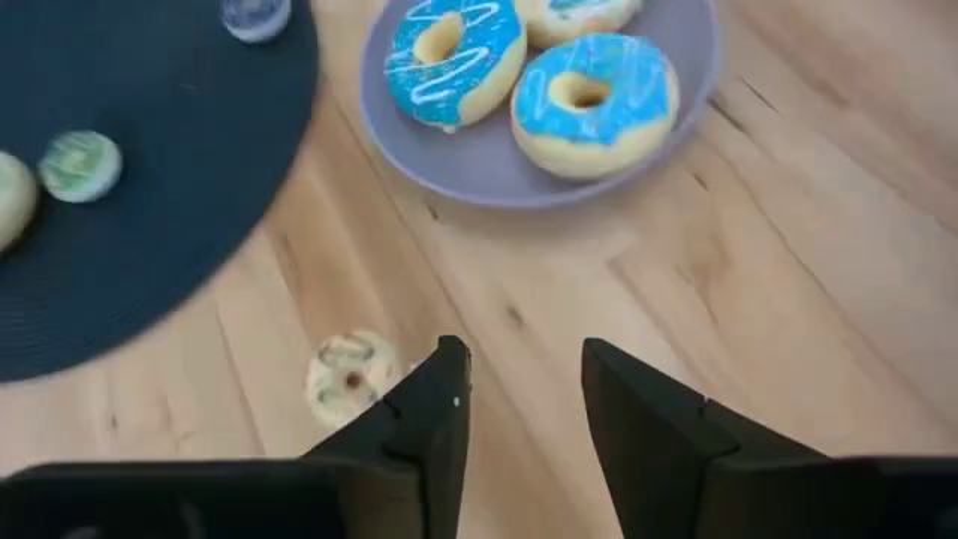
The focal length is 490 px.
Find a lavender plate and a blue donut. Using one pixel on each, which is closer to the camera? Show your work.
Lavender plate: pixel (470, 165), depth ≈ 26.9 cm
Blue donut: pixel (620, 60), depth ≈ 23.5 cm
Comparison: 23.5 < 26.9
Answer: blue donut
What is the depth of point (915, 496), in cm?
3.6
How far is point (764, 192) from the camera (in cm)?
23.8
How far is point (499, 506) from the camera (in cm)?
21.4
